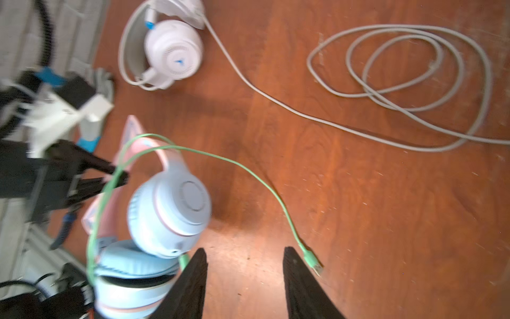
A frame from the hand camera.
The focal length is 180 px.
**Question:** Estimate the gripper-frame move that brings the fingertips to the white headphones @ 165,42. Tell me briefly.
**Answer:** 12.4 centimetres left, 11.0 centimetres up and 27.9 centimetres forward, gripper frame.

